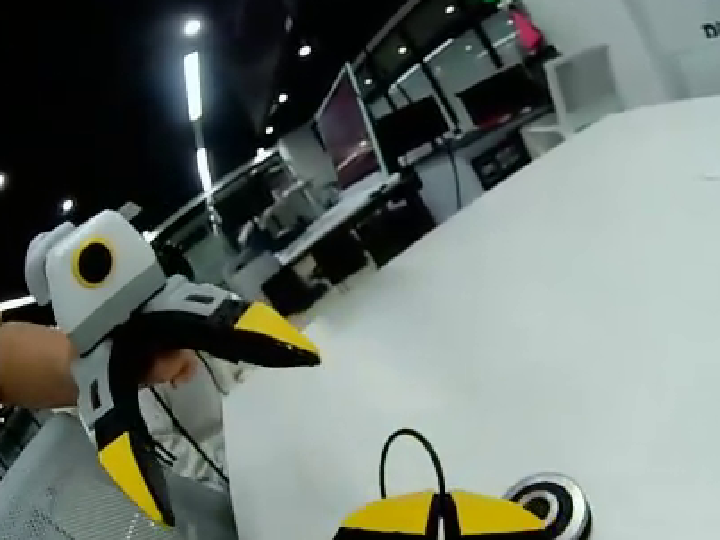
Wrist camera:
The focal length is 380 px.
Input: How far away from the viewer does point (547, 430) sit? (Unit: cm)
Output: About 17.0 cm.
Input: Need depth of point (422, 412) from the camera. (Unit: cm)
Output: About 24.9 cm.
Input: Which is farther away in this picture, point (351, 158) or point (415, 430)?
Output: Point (351, 158).
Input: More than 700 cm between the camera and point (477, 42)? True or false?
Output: False.
